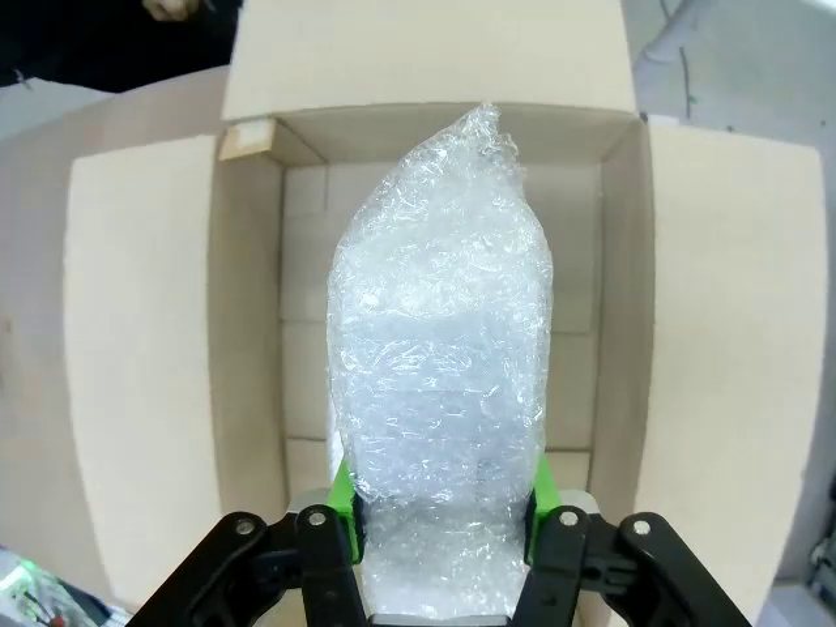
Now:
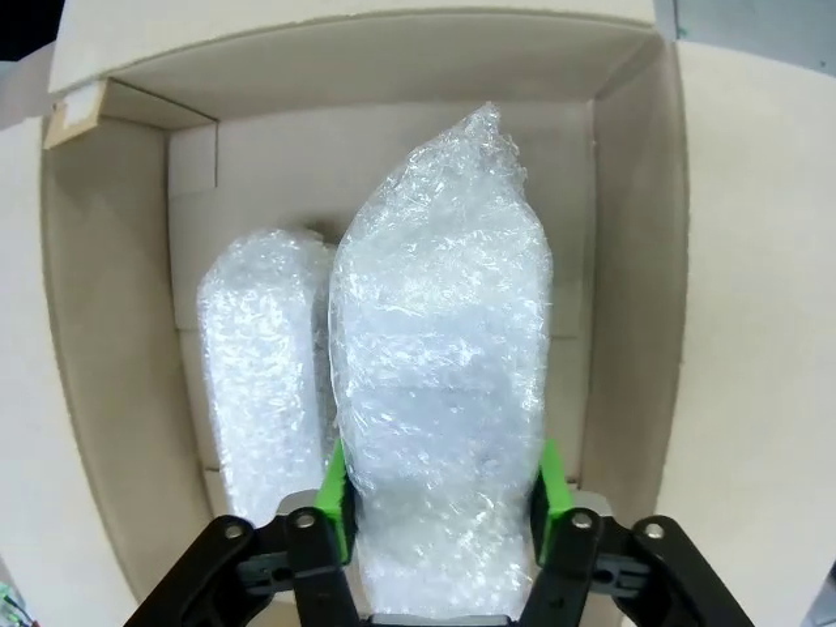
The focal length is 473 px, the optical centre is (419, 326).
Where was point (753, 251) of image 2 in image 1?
[698, 253]
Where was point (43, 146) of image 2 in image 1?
[218, 158]
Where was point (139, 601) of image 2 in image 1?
hidden
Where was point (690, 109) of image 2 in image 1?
[655, 166]
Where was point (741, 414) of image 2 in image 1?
[699, 362]
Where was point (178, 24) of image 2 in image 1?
[336, 91]
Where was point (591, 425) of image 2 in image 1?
[599, 402]
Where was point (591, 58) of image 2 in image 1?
[597, 135]
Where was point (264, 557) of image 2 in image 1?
on the gripper
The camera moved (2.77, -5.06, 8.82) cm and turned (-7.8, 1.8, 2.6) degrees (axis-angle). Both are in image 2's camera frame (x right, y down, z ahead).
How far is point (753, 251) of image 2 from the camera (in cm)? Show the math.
In image 1: (698, 253)
Lens distortion: too large to triangulate
Estimated depth ≈ 13.1 cm
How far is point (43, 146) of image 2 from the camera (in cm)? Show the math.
In image 1: (218, 158)
Lens distortion: too large to triangulate
Estimated depth ≈ 14.8 cm
